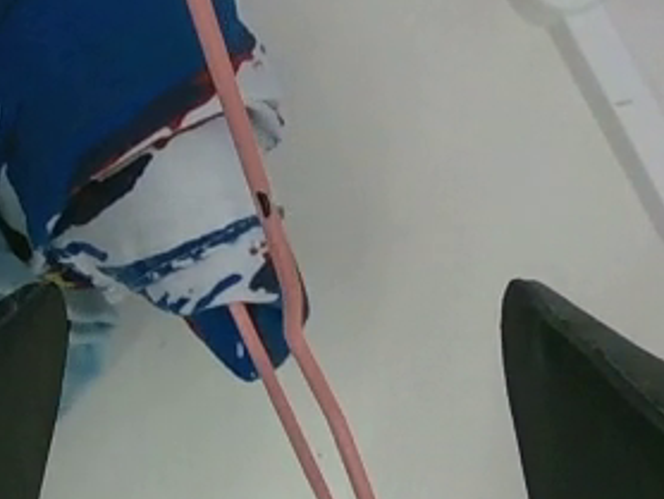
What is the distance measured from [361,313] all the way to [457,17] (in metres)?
0.19

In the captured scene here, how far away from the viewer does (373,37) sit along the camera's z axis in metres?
0.55

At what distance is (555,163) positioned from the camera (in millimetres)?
565

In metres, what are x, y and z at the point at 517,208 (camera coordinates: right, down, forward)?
(0.107, -0.024, 0.552)

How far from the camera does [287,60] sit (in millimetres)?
529

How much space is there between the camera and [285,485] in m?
0.49

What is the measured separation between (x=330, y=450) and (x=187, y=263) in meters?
0.26

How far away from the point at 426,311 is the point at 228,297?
28.5 centimetres

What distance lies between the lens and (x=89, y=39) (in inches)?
9.52

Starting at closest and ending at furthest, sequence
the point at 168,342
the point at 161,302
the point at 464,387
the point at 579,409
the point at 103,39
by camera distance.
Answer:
the point at 579,409 < the point at 103,39 < the point at 161,302 < the point at 168,342 < the point at 464,387

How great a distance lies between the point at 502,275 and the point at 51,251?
0.32 m

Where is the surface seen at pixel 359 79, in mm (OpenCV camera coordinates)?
(15, -99, 539)

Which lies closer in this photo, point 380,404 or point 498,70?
point 380,404

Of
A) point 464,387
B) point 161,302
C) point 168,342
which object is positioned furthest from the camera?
point 464,387

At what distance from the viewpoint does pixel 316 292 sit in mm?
508

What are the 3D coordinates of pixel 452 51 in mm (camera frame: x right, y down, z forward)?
(72, -119, 559)

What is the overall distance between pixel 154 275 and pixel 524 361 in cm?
14.4

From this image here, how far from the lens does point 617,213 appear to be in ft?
1.87

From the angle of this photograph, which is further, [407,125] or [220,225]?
[407,125]

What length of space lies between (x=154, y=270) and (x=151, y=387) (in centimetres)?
22.9

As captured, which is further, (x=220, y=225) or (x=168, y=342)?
(x=168, y=342)

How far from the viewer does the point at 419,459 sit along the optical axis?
509mm

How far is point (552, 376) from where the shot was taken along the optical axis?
126 millimetres
